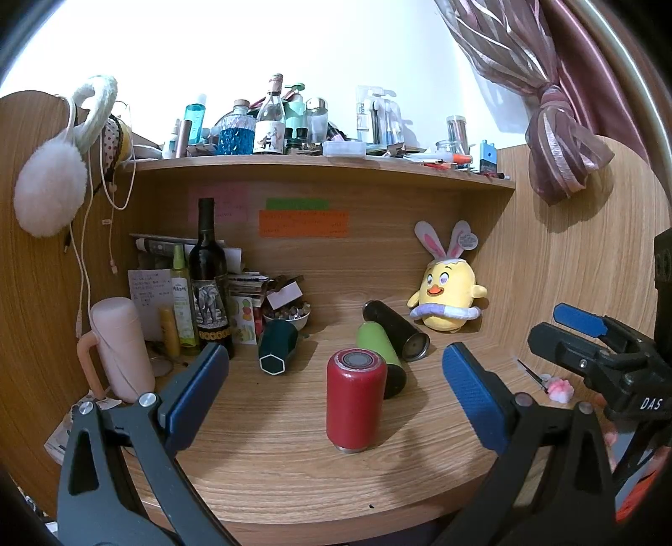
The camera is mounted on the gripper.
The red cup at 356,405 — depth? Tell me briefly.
Roughly 229 mm.
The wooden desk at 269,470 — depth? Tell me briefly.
Roughly 222 mm.
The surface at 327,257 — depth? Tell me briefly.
Roughly 633 mm.
